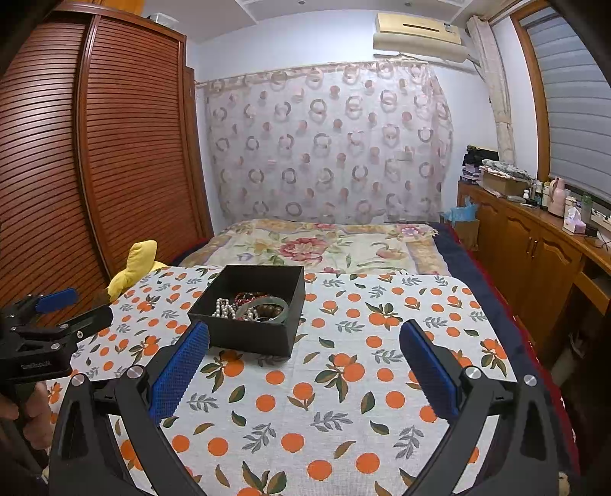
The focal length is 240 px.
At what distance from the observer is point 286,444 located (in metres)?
0.17

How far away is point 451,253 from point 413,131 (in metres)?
1.29

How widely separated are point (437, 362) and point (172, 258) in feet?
4.27

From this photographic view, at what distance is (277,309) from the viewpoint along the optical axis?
0.31 m

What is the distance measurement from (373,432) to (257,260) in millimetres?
1028

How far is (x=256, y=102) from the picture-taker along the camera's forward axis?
71.45 inches

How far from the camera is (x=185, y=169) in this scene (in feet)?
3.89

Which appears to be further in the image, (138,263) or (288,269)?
(138,263)

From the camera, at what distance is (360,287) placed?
387 mm

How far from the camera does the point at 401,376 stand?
0.22 metres

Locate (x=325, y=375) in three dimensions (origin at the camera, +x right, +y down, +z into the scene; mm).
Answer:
(24, 131, 238)

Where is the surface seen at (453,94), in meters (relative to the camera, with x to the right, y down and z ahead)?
(1.372, -1.509, 1.441)

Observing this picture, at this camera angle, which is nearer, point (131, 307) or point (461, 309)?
point (461, 309)

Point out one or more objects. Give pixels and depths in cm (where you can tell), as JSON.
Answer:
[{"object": "yellow plush toy", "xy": [134, 267], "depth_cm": 56.9}, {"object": "black open box", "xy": [244, 336], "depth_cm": 25.9}, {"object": "orange-print tablecloth", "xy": [344, 385], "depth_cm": 22.3}, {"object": "pearl strand", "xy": [225, 307]}, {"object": "wooden slatted wardrobe", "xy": [96, 153]}, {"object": "green bangle", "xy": [282, 304]}]

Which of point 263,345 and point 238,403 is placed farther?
point 263,345

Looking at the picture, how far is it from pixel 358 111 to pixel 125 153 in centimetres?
181.0

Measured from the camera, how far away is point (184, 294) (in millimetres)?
403

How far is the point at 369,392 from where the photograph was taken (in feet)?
0.69
